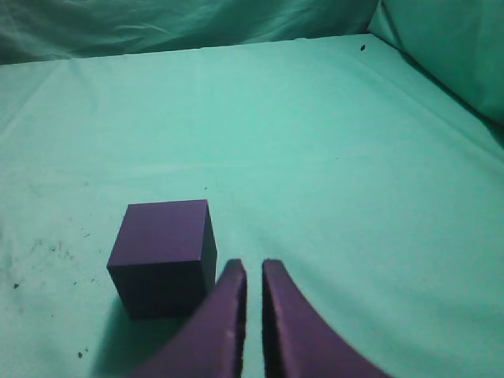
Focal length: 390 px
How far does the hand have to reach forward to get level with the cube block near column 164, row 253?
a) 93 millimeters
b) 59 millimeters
a)
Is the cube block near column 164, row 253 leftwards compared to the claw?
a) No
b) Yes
b)
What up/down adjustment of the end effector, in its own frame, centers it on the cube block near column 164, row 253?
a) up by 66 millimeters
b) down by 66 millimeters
b)
